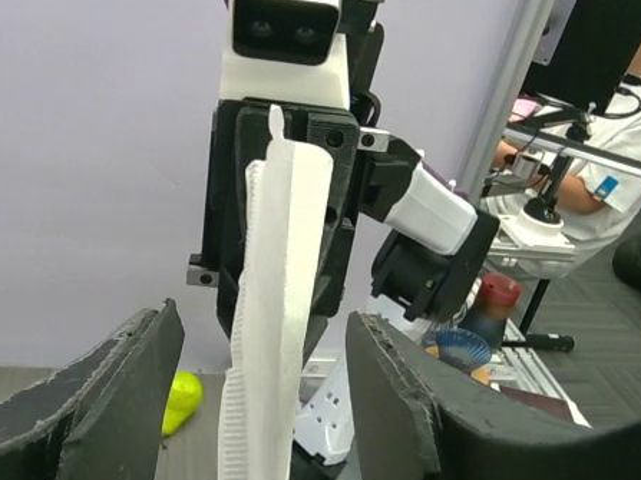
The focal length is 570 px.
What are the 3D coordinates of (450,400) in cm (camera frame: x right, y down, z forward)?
(2.0, 2.4, 8.7)

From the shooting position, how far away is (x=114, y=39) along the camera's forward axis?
2.147ft

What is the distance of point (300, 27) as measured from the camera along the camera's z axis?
0.768ft

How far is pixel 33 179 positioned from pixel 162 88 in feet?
0.703

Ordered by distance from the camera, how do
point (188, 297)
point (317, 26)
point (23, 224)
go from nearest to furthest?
1. point (317, 26)
2. point (23, 224)
3. point (188, 297)

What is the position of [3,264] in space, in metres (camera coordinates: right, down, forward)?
(-0.452, 0.035, 0.765)

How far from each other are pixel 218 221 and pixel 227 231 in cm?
1.4

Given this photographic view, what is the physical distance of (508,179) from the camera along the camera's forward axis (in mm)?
1108

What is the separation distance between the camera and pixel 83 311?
0.829 metres

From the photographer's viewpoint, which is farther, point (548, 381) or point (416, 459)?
point (548, 381)

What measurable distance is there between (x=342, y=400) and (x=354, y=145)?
42.8cm

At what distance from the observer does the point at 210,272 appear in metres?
0.274

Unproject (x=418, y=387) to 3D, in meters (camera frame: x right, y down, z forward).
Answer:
(0.016, 0.024, 0.093)

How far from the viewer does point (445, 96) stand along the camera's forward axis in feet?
2.589

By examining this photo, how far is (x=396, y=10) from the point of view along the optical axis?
716 millimetres

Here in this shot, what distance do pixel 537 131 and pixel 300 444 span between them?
693mm

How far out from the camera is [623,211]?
4.866 feet

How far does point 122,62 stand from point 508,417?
2.269 ft

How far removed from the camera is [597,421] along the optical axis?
2256mm

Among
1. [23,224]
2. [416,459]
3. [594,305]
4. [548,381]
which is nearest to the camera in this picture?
[416,459]

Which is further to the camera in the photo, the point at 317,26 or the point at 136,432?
the point at 317,26

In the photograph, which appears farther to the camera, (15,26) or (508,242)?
(508,242)

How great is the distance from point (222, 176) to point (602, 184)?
1394 millimetres
